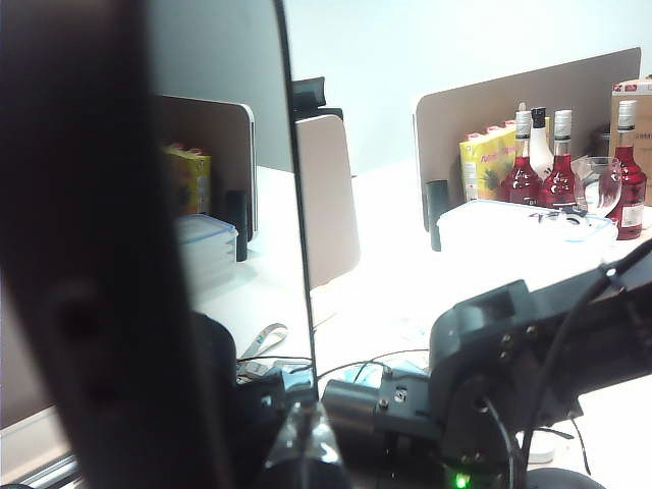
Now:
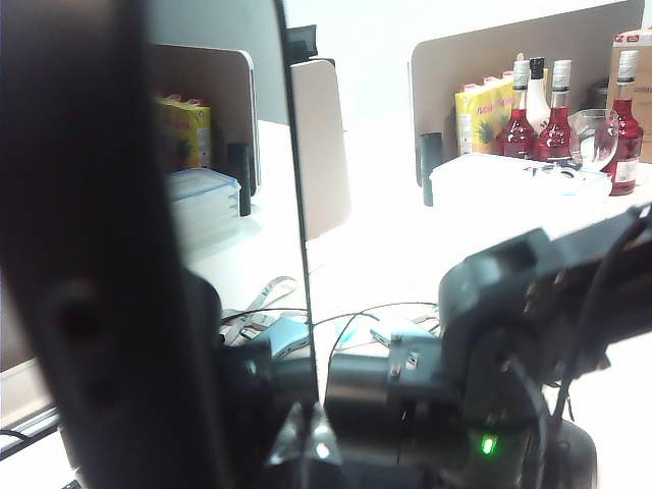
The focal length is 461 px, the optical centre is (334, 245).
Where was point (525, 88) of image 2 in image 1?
[527, 136]
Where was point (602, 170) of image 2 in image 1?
[607, 216]
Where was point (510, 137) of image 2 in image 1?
[515, 183]
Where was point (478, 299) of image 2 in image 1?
moved
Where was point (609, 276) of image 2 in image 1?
moved
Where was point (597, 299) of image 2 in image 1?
moved
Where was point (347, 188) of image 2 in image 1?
[356, 235]
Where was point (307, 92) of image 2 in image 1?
[316, 143]
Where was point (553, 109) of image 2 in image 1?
[556, 156]
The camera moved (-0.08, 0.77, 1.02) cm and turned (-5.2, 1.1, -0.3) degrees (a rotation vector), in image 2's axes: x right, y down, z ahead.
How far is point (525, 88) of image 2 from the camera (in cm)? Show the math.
In image 1: (527, 136)
Lens distortion: small
With the camera's turn undone = (527, 136) rotated by (5.2, -1.1, 0.3) degrees = (522, 93)
Shift in y = 93 - 88 = 5 px, too small to triangulate
Estimated depth ≈ 103.9 cm
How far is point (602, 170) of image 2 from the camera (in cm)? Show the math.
In image 1: (607, 216)
Lens distortion: small
With the camera's turn undone = (607, 216) rotated by (5.2, -1.1, 0.3) degrees = (598, 176)
Shift in y = 176 - 170 = 6 px, too small to triangulate
Estimated depth ≈ 97.7 cm
